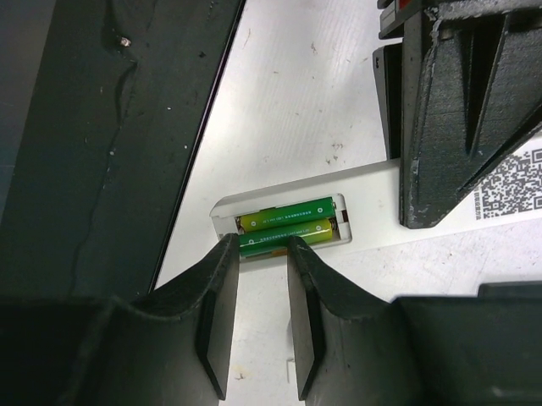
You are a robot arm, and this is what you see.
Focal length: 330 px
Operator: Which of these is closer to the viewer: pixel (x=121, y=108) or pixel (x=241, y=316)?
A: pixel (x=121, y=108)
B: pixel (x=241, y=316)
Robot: A: pixel (x=121, y=108)
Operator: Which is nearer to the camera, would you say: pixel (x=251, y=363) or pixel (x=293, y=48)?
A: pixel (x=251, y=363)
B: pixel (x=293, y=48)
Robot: B: pixel (x=293, y=48)
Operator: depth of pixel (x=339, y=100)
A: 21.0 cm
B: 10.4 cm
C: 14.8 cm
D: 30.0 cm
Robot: D: 30.0 cm
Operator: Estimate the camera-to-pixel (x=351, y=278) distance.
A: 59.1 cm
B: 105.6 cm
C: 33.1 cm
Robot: C: 33.1 cm
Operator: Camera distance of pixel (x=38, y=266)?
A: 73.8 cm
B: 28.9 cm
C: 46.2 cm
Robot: B: 28.9 cm
